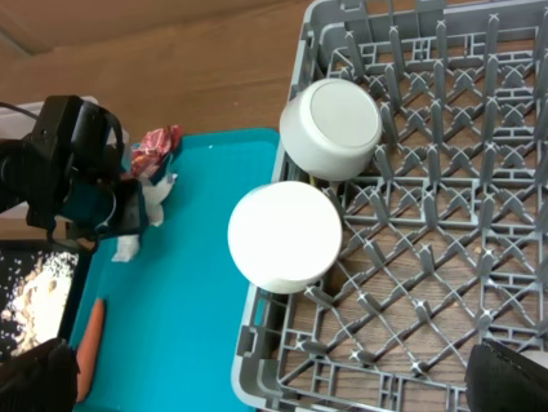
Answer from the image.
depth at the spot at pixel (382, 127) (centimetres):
45.8
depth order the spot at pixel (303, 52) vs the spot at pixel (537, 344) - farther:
spot at pixel (303, 52)
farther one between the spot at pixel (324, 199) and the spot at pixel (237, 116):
spot at pixel (237, 116)
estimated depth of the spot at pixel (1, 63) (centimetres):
94.1
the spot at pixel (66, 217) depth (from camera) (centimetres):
44.7
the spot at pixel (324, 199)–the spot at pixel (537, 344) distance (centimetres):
23.8
